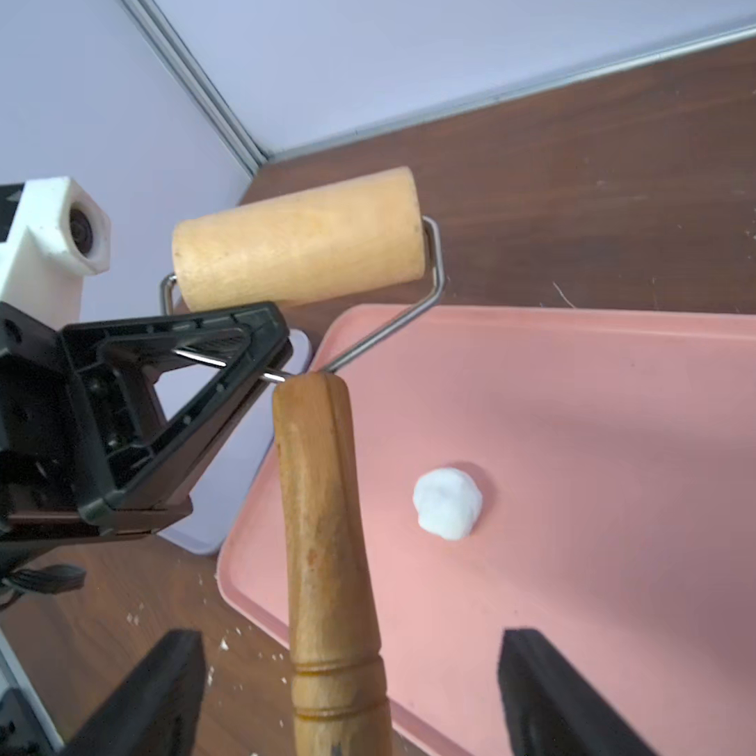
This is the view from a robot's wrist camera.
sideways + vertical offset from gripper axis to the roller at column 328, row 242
Left 0.2 centimetres / up 5.9 centimetres

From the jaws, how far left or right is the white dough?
Right 7.5 centimetres

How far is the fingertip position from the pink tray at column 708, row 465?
26.6 centimetres

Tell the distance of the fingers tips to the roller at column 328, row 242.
12.2 centimetres

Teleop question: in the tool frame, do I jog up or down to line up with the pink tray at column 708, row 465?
Down

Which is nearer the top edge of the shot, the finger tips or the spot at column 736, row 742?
The finger tips

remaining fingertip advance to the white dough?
18.1 centimetres

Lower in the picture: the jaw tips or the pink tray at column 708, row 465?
The jaw tips

